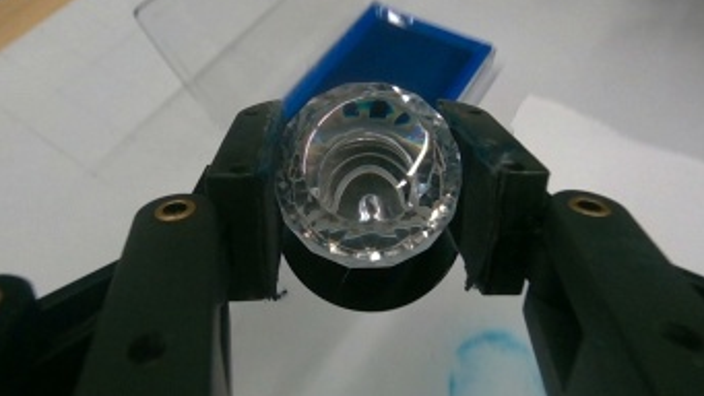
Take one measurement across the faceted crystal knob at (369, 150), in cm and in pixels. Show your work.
Actual size ≈ 3.9 cm
Opposite edges: (369, 83), (369, 265)
Apparent size = 265 − 83 = 182 px
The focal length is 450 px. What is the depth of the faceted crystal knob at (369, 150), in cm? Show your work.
Distance = focal length × actual size ÷ apparent size = 450 × 3.9 ÷ 182 = 9.6 cm
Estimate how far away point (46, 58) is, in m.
0.317
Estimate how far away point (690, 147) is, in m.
0.235
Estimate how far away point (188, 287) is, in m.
0.060
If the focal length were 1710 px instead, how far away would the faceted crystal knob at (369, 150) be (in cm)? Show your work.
Distance = focal length × actual size ÷ apparent size = 1710 × 3.9 ÷ 182 = 36.6 cm
